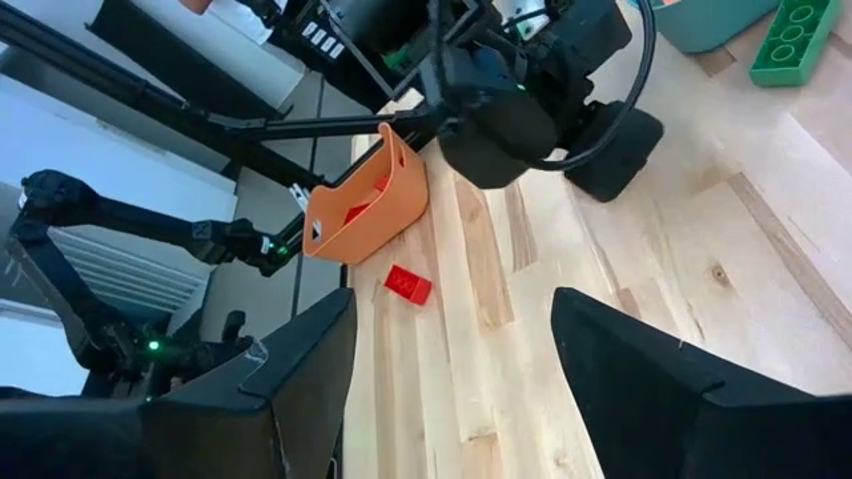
Taking min over x of the image's centre point and the teal bin located at column 699, row 24, which would be picked, the centre or the object?

The centre.

Suppose the green block located at column 791, row 48 stays put and the gripper edges left from the camera's view. Does the gap between them shrink?

No.

